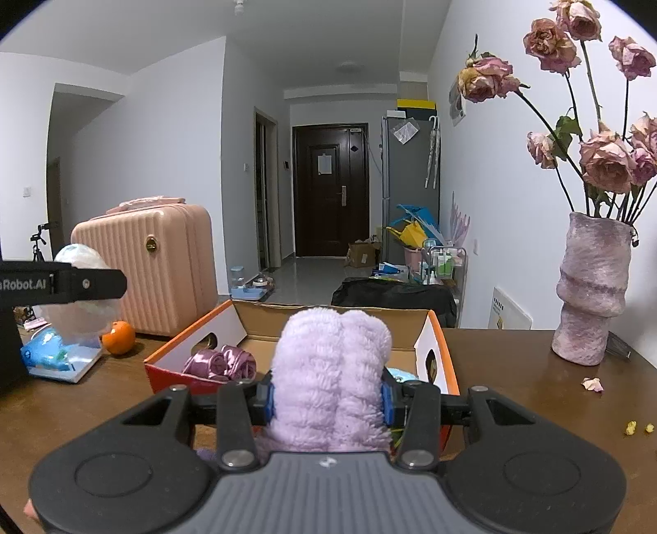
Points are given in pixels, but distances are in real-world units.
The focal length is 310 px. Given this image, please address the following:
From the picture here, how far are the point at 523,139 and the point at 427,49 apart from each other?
7.280ft

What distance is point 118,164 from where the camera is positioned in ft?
8.326

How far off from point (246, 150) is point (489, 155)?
8.278 ft

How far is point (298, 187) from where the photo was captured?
4.575 m

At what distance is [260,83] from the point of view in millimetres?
2990

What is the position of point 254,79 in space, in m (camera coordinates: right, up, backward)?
(-0.867, 2.504, -2.805)

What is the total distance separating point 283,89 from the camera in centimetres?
376.5

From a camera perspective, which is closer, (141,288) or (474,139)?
(141,288)

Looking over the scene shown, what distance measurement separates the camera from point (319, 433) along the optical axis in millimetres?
93

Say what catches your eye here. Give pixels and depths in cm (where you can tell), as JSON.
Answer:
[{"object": "rolled purple satin cloth", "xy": [221, 363], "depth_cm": 32.0}, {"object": "folded fluffy lilac towel", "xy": [328, 382], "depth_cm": 10.1}, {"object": "brown table", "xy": [513, 390]}]

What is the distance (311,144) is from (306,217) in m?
1.172

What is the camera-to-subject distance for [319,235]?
188.45 inches

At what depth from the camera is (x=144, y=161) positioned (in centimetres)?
250.1

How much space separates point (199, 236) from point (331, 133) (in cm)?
441.5

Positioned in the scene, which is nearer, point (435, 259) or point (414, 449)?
point (414, 449)

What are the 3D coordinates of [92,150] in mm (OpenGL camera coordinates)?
(-2850, 1756, -2517)

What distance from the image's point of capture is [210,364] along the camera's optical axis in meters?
0.301

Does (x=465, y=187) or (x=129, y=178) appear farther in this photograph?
(x=129, y=178)
